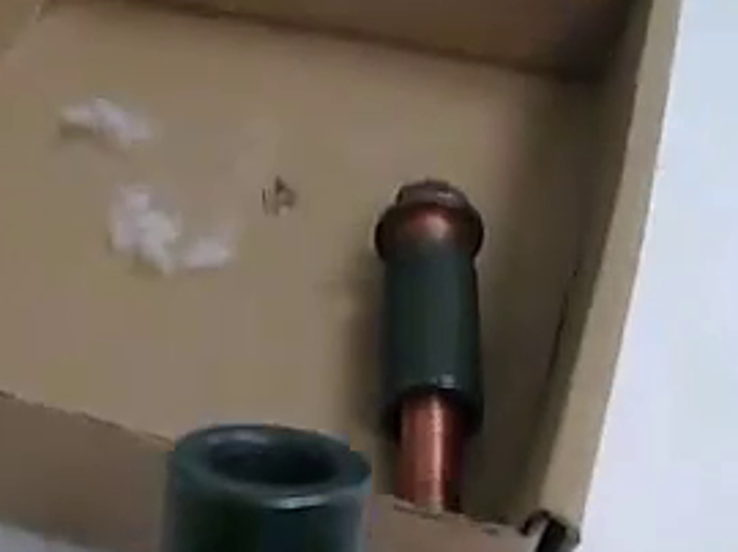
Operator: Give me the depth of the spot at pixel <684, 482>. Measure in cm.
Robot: Around 22.4 cm.
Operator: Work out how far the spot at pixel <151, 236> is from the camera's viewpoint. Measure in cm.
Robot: Around 26.3 cm.
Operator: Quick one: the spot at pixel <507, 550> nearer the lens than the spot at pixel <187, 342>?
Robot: Yes.
